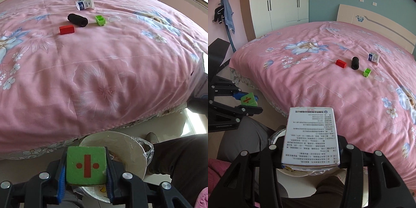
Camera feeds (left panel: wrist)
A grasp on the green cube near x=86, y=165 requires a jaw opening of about 2.9 centimeters.
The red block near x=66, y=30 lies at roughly 29.5 centimeters from the camera.
